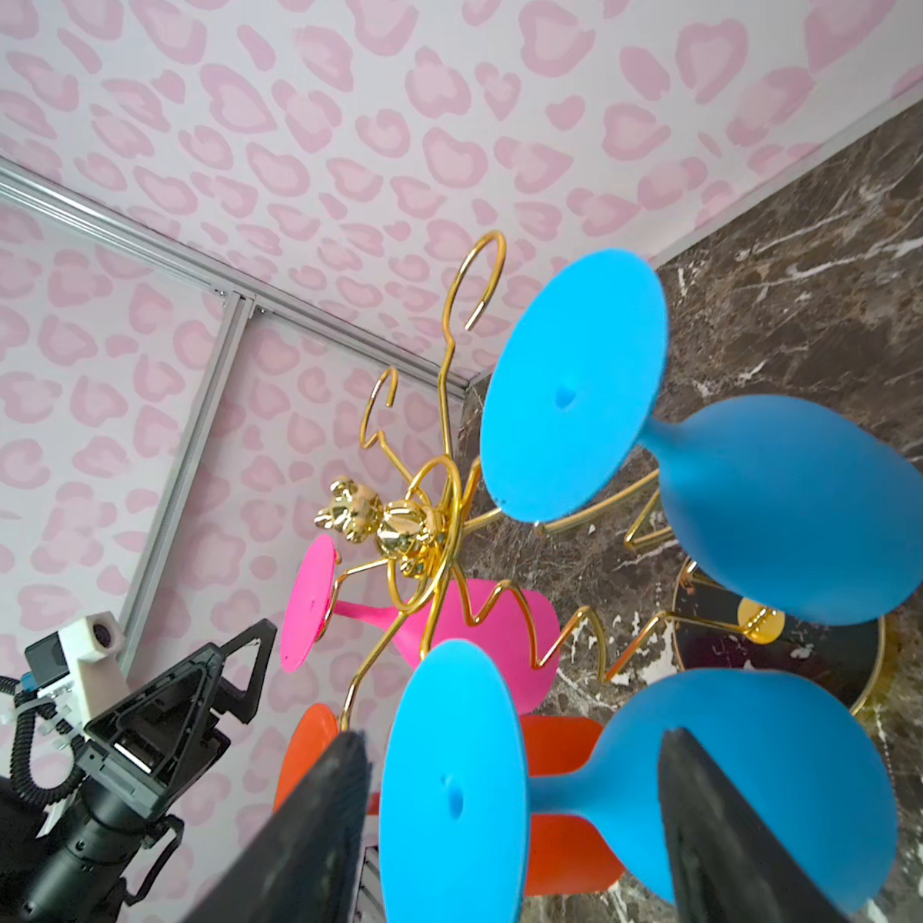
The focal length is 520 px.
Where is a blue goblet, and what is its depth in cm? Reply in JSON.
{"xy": [801, 511], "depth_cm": 17.9}
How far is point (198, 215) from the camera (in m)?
0.712
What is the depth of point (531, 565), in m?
0.645
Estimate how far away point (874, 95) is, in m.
0.442
